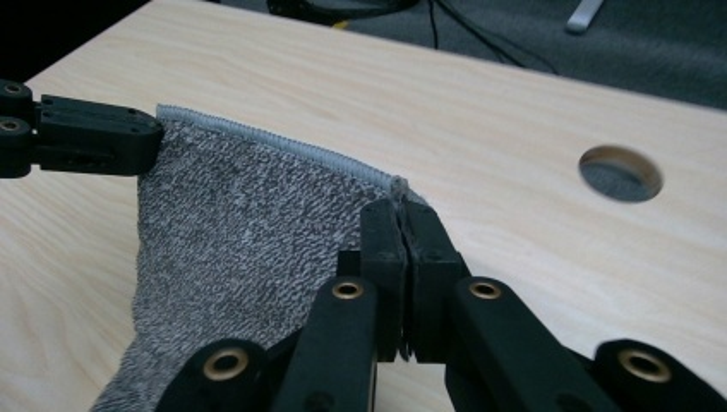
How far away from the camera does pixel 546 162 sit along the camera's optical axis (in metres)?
0.259

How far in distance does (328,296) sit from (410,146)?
8.85 inches

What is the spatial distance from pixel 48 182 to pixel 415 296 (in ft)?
1.160

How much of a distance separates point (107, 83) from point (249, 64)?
15.1 centimetres

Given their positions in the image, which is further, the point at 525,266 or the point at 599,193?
the point at 599,193

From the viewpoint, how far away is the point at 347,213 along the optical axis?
12.4cm

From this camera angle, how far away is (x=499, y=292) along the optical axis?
0.070 m

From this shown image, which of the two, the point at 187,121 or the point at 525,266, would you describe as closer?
the point at 187,121

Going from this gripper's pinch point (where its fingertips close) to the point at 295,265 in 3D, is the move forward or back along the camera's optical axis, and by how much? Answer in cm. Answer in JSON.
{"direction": "forward", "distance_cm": 2.8}

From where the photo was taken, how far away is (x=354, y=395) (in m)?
0.049

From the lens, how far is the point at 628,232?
0.730 feet

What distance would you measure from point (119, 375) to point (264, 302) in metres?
0.114

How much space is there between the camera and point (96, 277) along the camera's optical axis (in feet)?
0.810

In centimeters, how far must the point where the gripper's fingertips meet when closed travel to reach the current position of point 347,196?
2.0

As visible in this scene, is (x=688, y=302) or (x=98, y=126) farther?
(x=688, y=302)

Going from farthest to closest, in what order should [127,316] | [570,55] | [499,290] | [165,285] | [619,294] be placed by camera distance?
[570,55], [127,316], [619,294], [165,285], [499,290]

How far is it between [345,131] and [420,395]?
0.643 ft

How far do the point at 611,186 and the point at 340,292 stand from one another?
246 millimetres

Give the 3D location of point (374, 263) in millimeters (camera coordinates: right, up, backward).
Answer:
(2, -12, -78)

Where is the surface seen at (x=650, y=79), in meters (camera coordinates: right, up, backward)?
(0.925, 0.404, -1.188)

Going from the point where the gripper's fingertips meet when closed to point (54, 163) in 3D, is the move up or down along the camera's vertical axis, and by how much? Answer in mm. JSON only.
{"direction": "up", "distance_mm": 22}

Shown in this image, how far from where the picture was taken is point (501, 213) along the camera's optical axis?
0.239m

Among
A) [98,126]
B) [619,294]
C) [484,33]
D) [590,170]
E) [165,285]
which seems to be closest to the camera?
[98,126]

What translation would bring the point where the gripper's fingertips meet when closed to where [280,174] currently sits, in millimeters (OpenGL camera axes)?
(-38, 18, -20)

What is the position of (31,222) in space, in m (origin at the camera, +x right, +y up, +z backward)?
(-0.252, -0.013, -0.282)

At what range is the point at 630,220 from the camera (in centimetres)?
22.7

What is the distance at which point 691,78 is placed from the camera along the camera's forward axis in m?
1.173
